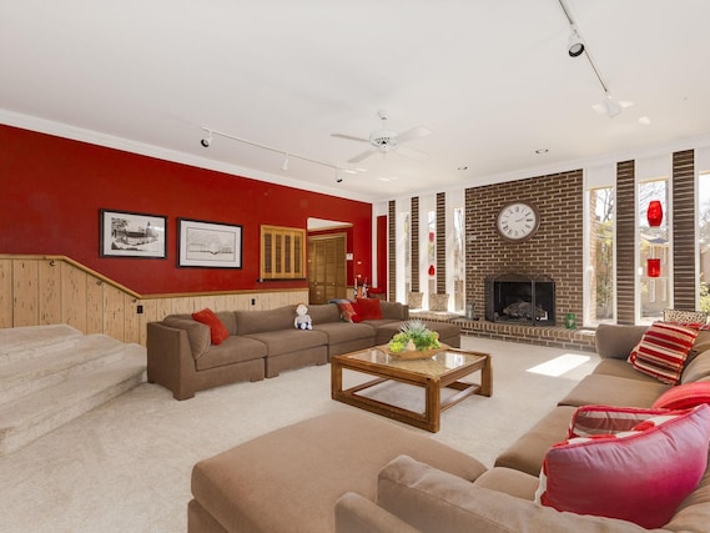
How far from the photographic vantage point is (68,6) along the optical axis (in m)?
2.66

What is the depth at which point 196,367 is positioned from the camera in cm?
374

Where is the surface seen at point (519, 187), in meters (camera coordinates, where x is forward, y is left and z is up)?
(6.82, -2.98, 1.42)

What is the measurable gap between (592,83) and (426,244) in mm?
4912

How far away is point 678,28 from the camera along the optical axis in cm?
281

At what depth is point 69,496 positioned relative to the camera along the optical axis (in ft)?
6.98

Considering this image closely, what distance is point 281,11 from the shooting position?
2664 mm

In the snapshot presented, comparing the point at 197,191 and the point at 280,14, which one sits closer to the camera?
the point at 280,14

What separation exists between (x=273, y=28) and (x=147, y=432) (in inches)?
126

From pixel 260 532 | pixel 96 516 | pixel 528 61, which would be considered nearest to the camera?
pixel 260 532

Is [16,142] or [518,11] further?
[16,142]

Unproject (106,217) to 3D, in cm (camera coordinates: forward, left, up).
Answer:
(511, 331, 65)

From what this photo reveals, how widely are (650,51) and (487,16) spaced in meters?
1.54

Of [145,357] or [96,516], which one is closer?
[96,516]

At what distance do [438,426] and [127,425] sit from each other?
2469 mm

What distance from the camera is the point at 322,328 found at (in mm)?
5154

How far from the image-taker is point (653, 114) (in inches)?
171

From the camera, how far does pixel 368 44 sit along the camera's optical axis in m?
3.01

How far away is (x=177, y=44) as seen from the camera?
10.0ft

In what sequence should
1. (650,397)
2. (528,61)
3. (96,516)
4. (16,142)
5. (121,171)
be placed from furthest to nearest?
(121,171) > (16,142) > (528,61) > (650,397) > (96,516)

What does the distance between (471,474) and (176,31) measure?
348cm

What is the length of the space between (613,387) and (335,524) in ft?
7.51

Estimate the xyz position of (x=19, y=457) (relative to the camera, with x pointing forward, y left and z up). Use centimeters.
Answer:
(256, 224, -127)
